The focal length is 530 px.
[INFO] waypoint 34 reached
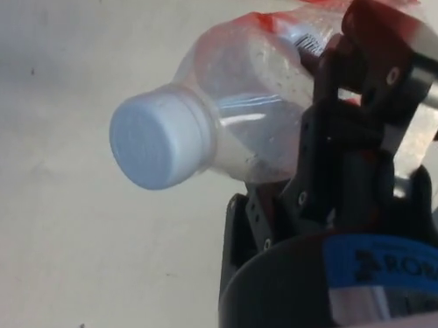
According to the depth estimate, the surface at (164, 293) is 597 mm from the camera.
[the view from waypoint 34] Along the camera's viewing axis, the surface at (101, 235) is 505 mm out.
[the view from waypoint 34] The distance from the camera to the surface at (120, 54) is 397 mm.
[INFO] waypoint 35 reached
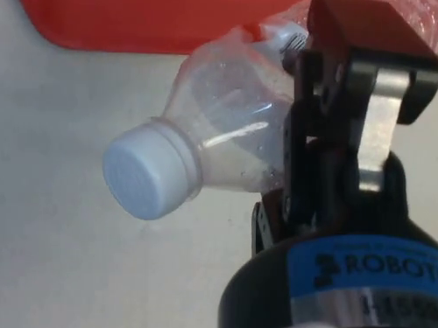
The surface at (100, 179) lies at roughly 463 mm from the camera.
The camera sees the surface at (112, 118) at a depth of 434 mm.
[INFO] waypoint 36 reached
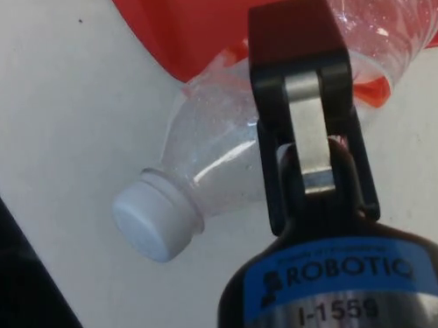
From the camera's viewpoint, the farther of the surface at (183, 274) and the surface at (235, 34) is the surface at (183, 274).
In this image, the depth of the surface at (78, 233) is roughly 579 mm.
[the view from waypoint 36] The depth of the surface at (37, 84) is 477 mm.
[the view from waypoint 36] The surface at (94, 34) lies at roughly 440 mm from the camera.
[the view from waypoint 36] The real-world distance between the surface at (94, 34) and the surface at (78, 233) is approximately 232 mm.
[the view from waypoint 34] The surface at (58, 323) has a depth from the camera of 559 mm.
